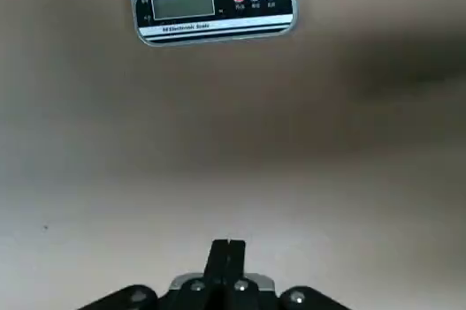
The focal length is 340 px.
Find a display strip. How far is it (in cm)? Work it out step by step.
Position in the image: (183, 5)
Opposite edges: (152, 7), (213, 2)
Size in the image = √((213 - 152)² + (7 - 2)²) = 61 px
Actual size ≈ 5.4 cm
Distance = focal length · actual size / size in the image = 340 · 5.4 / 61 = 30.1 cm
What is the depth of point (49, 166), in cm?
32.1
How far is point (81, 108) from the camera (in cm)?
32.0
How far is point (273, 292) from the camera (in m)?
0.11
